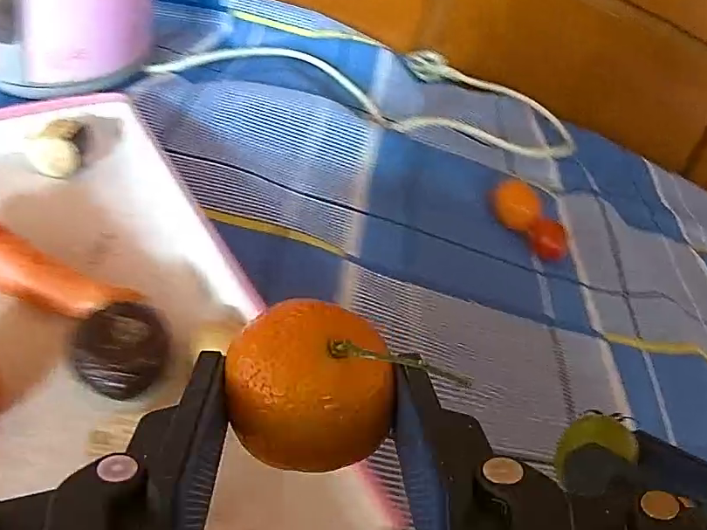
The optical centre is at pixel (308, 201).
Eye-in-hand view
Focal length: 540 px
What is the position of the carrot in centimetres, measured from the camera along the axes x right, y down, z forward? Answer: (-12.4, 1.9, 20.8)
